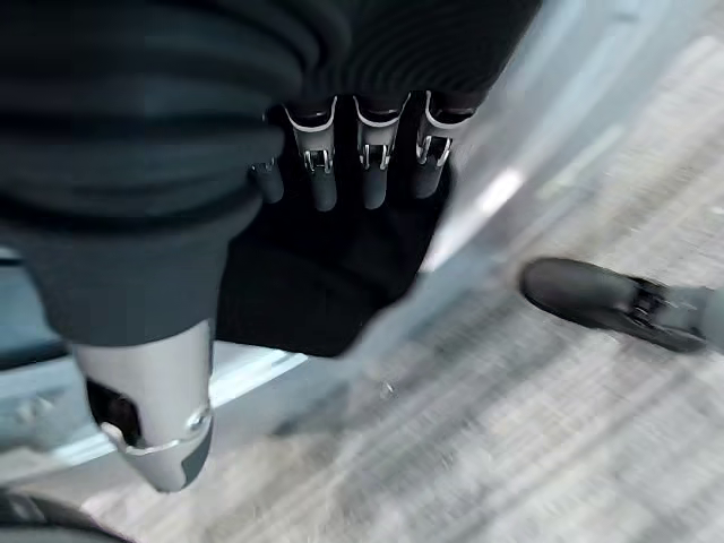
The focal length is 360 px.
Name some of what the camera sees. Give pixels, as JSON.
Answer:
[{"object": "dark garment", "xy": [322, 273]}]

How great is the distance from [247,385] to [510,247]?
0.34m

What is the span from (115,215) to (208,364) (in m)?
0.04

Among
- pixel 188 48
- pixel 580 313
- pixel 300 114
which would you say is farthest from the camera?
pixel 580 313

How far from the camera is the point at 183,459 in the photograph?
0.09 metres

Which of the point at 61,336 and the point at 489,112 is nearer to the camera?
the point at 61,336

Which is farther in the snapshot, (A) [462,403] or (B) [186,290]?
(A) [462,403]

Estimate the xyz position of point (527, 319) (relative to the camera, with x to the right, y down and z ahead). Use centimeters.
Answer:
(22.6, 3.9, 44.2)

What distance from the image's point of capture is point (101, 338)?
2.45 inches

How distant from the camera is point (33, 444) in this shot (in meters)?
0.16

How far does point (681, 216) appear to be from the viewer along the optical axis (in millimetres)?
422

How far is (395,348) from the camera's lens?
0.47 meters

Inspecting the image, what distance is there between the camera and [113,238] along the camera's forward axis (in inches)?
1.95

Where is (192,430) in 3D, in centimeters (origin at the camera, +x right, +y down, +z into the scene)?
(-3.6, 3.4, 8.5)

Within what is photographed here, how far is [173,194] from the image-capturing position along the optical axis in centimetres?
5.1

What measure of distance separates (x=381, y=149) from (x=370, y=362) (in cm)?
37.1

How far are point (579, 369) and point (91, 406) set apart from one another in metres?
0.48

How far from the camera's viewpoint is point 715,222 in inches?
16.31
